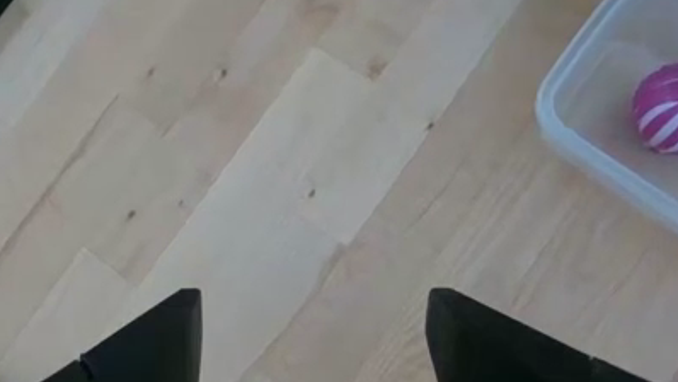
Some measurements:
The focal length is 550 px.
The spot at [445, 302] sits 4 inches from the camera.
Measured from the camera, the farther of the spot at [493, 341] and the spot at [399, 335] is the spot at [399, 335].
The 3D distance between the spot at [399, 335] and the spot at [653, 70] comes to 9 inches.
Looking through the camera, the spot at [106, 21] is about 15 inches away.
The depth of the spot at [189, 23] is 15 inches.
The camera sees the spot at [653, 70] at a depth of 14 inches.
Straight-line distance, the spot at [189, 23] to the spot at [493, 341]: 14 inches.
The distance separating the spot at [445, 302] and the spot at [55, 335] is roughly 12 inches.
